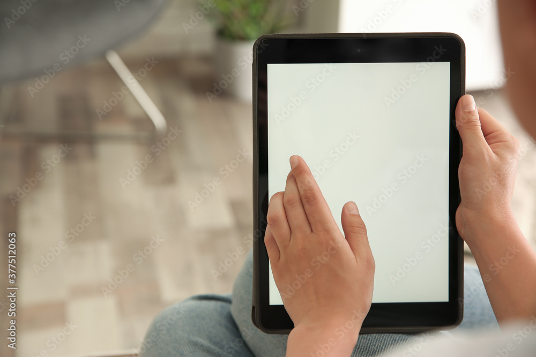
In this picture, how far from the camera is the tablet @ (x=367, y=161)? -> The camera is 59.1 centimeters from the tablet @ (x=367, y=161).
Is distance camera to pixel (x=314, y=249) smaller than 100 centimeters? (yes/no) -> yes
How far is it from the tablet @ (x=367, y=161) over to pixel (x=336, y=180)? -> Around 2.9 centimeters, point to point.
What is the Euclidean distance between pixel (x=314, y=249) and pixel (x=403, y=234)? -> Roughly 9.4 centimeters in a straight line.
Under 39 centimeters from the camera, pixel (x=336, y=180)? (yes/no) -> no
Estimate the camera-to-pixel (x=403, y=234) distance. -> 59.5 centimeters.
